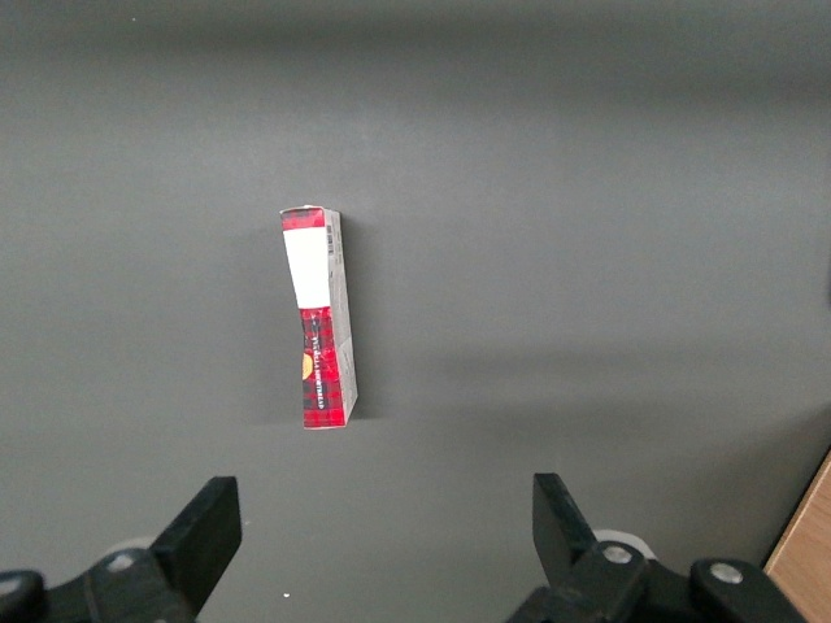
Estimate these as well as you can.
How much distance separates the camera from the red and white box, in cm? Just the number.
43.7
